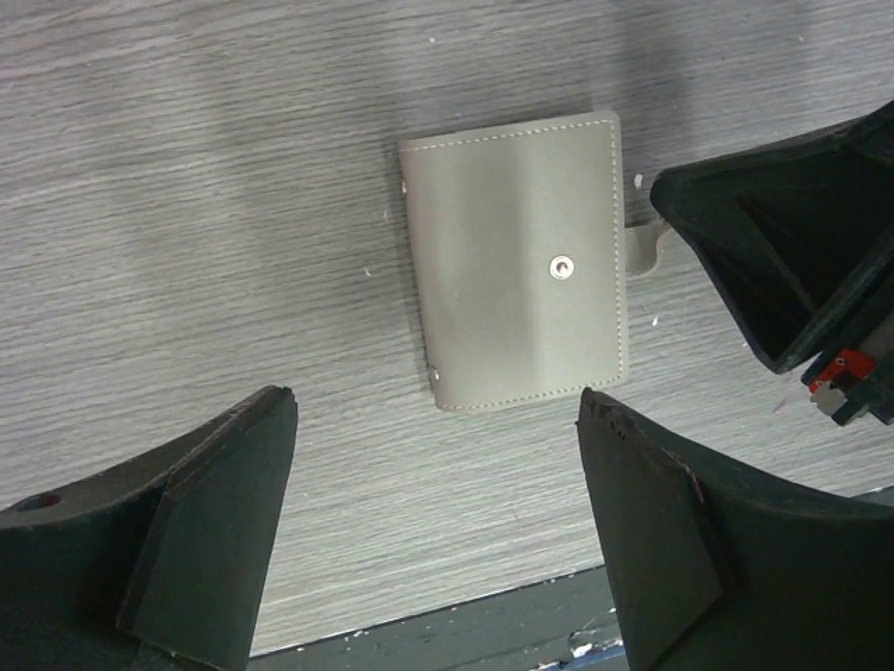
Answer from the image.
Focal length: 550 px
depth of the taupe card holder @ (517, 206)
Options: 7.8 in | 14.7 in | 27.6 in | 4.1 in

7.8 in

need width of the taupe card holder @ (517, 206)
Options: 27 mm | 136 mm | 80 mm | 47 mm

80 mm

